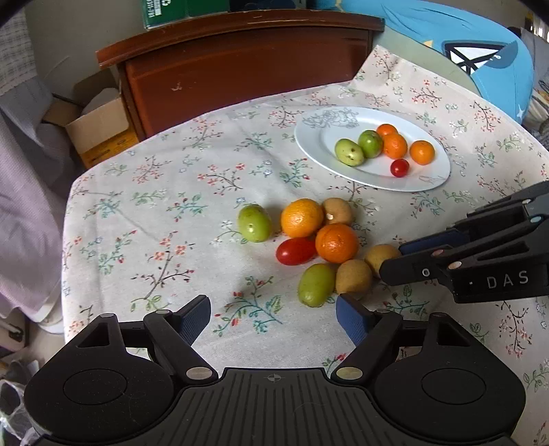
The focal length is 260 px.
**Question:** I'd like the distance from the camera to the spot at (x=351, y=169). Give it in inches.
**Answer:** That's 9.9 in.

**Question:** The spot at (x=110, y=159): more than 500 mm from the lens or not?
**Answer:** No

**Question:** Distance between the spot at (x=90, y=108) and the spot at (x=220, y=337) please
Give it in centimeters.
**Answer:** Roughly 62.7 cm.

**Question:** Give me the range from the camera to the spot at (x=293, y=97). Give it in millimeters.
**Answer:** Somewhere near 396 mm.

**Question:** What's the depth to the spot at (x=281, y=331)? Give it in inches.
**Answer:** Somewhere near 6.4 in.

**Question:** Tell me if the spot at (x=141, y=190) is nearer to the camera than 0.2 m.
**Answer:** No

